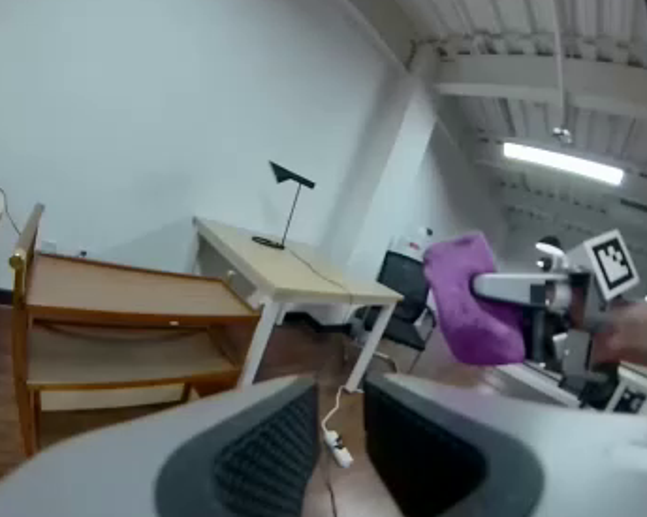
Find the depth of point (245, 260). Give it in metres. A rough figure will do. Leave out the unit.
1.0
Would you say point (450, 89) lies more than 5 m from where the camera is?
no
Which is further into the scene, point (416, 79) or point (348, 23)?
point (416, 79)
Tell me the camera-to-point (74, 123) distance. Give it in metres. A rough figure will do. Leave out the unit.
1.0
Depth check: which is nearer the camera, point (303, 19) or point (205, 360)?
point (205, 360)
